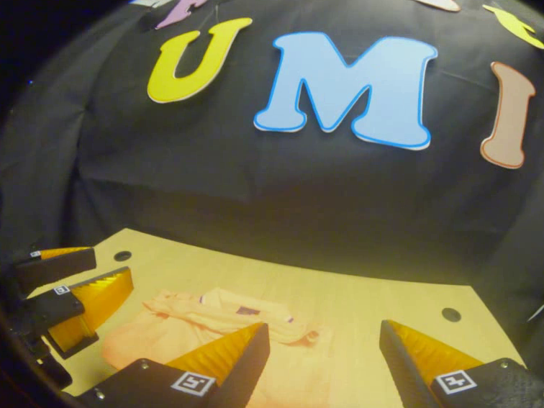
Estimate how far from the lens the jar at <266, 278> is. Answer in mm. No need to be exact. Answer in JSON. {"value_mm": null}
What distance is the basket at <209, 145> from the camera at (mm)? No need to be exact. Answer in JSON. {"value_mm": null}
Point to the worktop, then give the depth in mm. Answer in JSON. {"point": [410, 304], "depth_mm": 388}
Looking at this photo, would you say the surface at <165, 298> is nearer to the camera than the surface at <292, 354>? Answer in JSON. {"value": false}
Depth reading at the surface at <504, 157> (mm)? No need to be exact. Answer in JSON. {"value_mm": 296}
